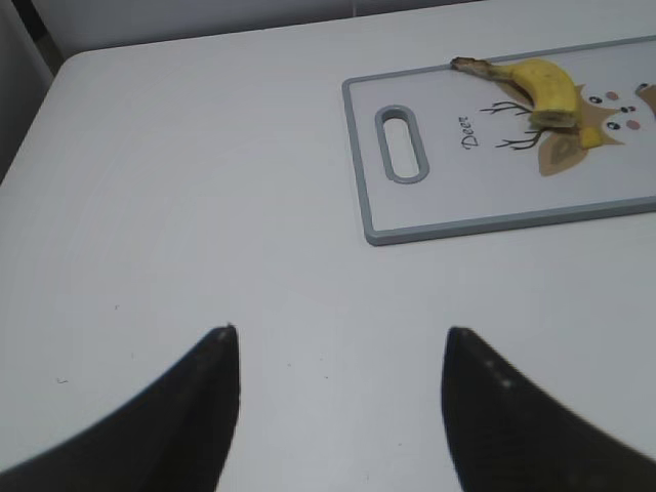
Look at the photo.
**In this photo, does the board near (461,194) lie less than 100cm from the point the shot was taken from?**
yes

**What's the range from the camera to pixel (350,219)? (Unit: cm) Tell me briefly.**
Roughly 43.5cm from the viewpoint.

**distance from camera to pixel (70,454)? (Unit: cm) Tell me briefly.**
Roughly 6.9cm.

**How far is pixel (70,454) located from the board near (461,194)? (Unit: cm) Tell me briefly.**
Roughly 39.6cm.

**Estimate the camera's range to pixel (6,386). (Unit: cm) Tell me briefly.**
About 37.2cm from the camera.

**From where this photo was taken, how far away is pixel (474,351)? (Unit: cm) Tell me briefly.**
Roughly 11.1cm.

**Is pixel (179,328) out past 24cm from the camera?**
yes

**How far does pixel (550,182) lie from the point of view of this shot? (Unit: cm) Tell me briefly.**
Roughly 42.8cm from the viewpoint.

